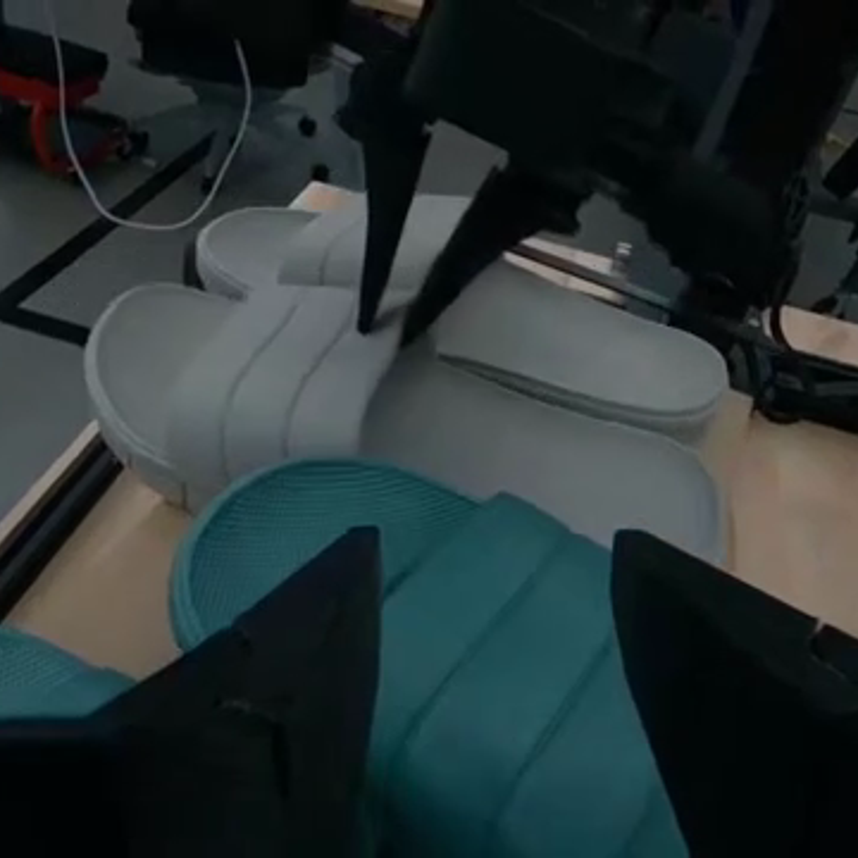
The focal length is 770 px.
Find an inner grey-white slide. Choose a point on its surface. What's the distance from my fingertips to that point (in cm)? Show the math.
Where the fingertips would meet: pixel (498, 570), depth: about 11.0 cm
Inner grey-white slide: pixel (239, 384), depth: about 27.1 cm
Forward = object depth - fingertip depth = 27.1 - 11.0 = 16.1 cm
Right of the fingertips: about -7.6 cm
Down from the fingertips: about -3.7 cm
Total distance = sqrt(forward^2 + right^2 + down^2) = sqrt(16.1^2 + (-7.6)^2 + (-3.7)^2) = 18.2 cm
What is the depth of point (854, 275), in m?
2.357
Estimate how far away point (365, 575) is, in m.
0.091
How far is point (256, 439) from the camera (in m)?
0.264
